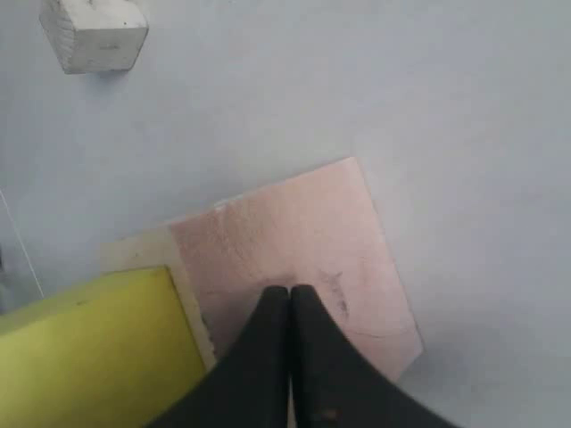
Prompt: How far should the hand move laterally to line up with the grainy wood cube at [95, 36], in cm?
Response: left by 9.8 centimetres

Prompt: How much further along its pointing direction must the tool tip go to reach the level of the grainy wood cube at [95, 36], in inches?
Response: 5.8 inches

